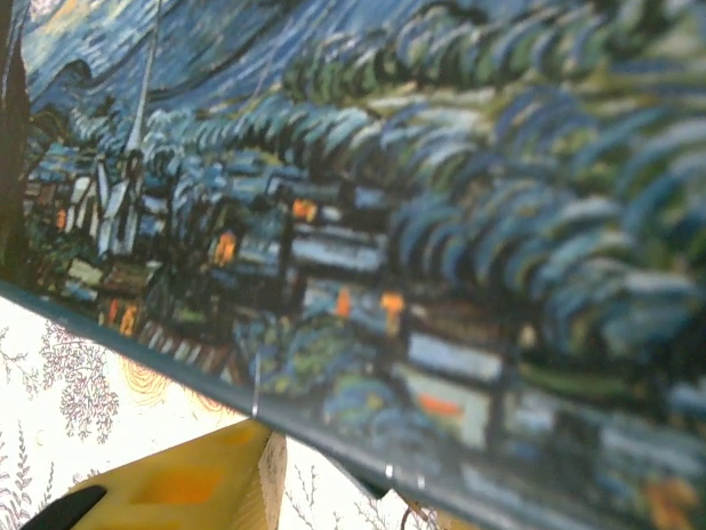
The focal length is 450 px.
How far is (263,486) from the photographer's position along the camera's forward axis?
73 millimetres

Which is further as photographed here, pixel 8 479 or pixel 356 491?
pixel 8 479

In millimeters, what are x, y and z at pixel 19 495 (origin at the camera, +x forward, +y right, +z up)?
(213, -161, -111)

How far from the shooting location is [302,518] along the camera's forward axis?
0.123 meters

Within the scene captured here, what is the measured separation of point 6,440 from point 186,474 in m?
0.228

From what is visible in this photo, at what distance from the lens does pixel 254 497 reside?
67 millimetres

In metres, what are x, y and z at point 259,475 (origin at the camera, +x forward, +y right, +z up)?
(0.070, -0.015, -0.033)

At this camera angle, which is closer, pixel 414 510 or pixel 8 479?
pixel 414 510

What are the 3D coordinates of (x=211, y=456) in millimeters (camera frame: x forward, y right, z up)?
(73, -23, -31)

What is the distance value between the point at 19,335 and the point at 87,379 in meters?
0.079

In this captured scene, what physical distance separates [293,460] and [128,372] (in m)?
0.090

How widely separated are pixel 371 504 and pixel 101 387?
0.442 feet

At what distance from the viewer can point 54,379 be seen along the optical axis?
211 millimetres

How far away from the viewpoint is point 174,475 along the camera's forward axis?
71mm

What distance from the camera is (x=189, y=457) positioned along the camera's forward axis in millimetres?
73

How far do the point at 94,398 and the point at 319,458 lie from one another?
0.122 metres

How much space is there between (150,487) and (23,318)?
0.749 ft

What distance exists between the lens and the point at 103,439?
0.595ft

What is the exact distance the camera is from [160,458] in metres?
0.072

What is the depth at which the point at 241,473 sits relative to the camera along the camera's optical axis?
68 mm
